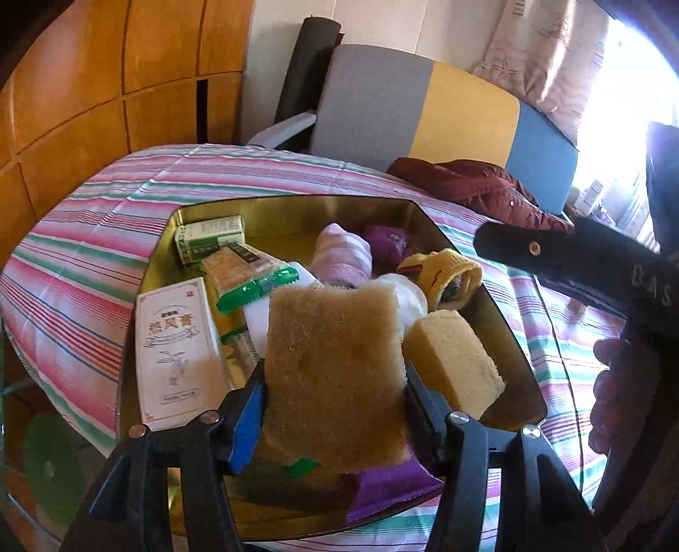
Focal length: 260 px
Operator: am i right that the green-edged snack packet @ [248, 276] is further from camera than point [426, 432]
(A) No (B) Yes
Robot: (B)
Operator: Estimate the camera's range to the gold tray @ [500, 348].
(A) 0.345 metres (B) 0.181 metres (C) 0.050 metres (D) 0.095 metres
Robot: (B)
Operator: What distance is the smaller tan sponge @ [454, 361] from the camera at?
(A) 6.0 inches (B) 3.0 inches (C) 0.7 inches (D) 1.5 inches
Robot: (A)
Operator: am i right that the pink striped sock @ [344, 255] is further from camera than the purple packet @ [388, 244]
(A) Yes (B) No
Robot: (B)
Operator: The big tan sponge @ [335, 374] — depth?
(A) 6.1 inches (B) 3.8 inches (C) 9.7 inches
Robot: (B)
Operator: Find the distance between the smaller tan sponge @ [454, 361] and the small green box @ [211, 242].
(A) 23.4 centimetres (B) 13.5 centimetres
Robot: (A)
